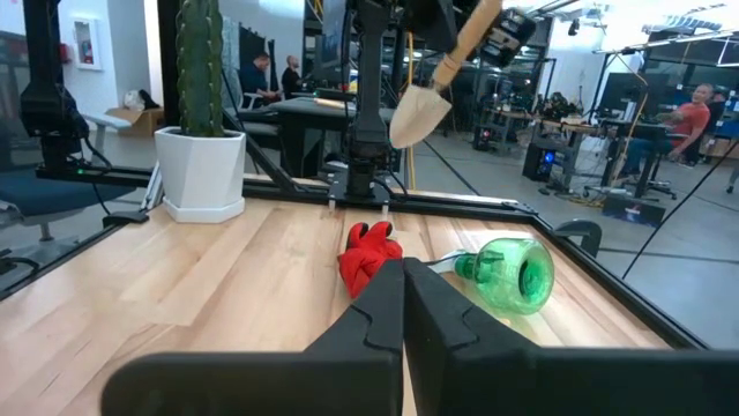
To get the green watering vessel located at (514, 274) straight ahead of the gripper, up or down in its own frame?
Down.
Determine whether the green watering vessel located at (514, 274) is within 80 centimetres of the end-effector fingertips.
Yes.
